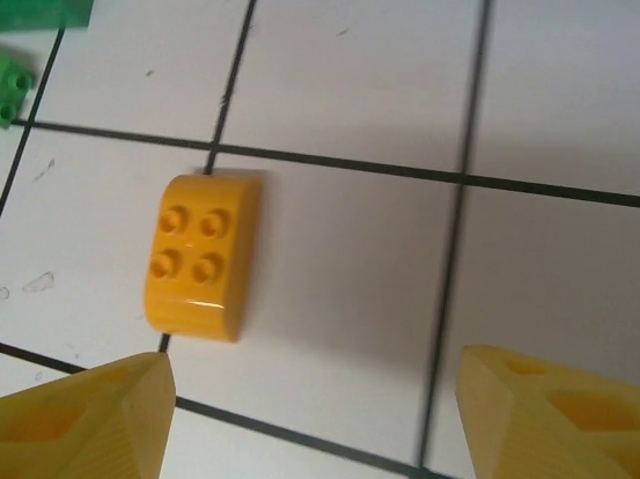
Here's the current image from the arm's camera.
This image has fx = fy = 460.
### Would someone who claims the yellow lego at pixel [204, 238] lies right of the image centre be mistaken?
Yes

### If you cut the photo in half but wanted to keep the yellow lego at pixel [204, 238], which half would you keep, right or left?
Left

